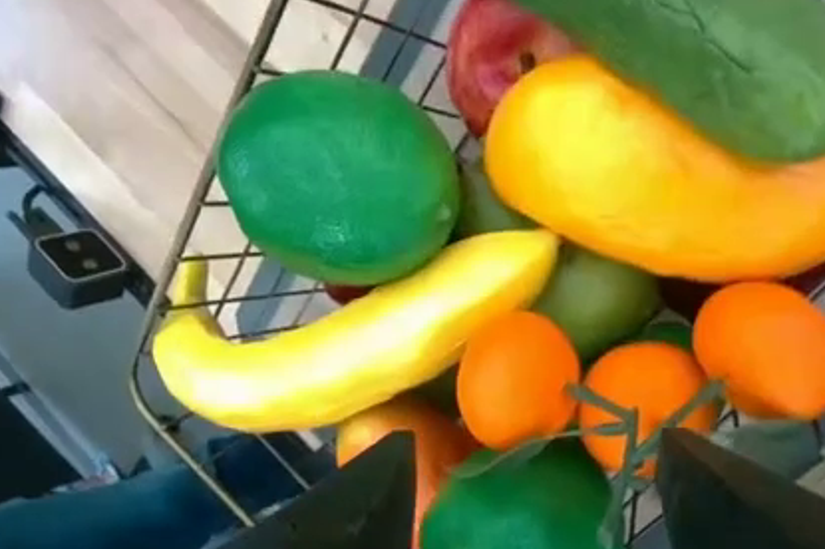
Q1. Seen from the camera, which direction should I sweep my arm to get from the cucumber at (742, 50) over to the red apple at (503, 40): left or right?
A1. Left.

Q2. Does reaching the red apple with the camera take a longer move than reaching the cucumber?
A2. Yes.

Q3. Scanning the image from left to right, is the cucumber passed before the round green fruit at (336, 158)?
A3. No.

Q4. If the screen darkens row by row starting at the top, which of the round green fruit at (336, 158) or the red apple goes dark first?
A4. The red apple.

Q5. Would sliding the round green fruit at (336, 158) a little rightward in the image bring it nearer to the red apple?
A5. Yes.

